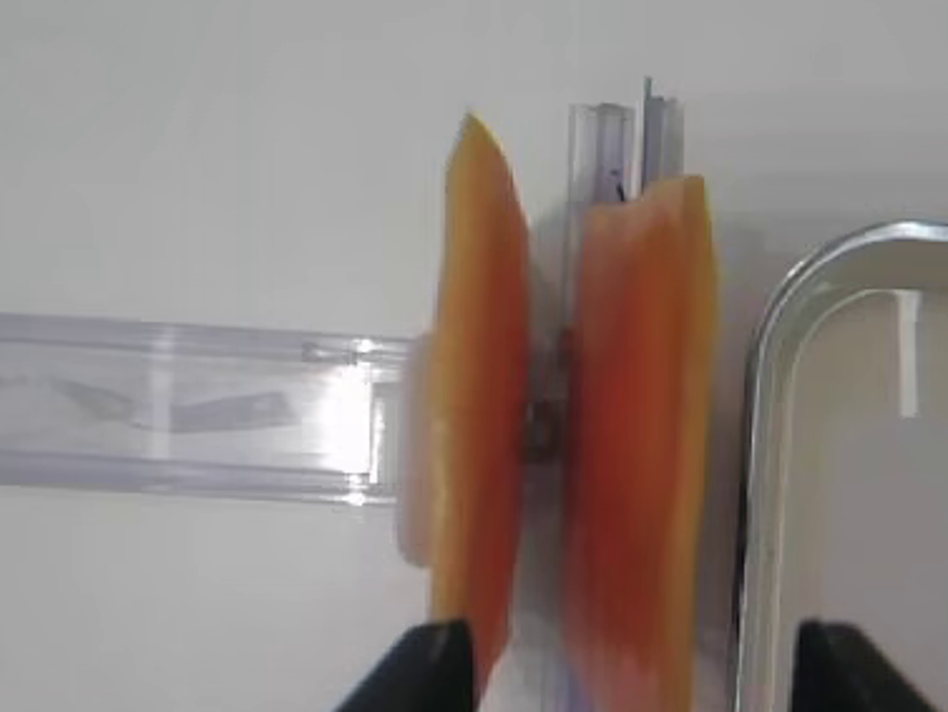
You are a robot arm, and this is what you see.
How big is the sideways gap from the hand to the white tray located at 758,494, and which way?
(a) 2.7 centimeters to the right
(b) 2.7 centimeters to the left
(a)
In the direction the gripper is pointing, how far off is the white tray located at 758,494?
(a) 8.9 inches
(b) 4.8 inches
(b)
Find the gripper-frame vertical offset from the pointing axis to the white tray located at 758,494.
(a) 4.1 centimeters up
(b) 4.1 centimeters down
(b)
